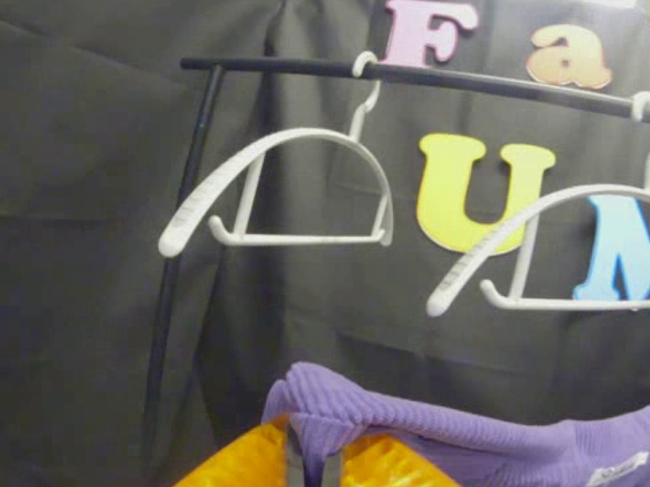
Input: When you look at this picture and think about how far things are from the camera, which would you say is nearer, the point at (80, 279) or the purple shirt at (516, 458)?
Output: purple shirt at (516, 458)
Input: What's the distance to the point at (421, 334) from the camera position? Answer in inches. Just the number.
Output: 35.9
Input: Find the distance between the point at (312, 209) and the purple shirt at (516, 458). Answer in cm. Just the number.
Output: 97.5
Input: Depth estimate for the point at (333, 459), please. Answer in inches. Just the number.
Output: 4.2
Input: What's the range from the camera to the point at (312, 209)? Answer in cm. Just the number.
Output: 109.2
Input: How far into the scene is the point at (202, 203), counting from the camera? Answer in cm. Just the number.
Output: 21.7
